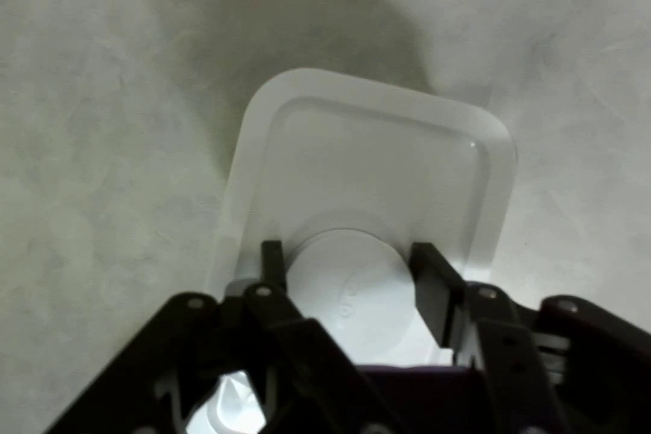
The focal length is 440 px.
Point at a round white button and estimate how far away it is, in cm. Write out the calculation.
Pixel: (351, 289)
Edge pixels: (307, 243), (405, 334)
Apparent size = √((405 - 307)² + (334 - 243)²) = 134 px
True size ≈ 5.1 cm
Distance from the camera = focal length · true size / apparent size = 440 · 5.1 / 134 = 16.7 cm
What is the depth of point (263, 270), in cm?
14.4
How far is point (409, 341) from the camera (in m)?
0.173
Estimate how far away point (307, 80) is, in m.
0.167
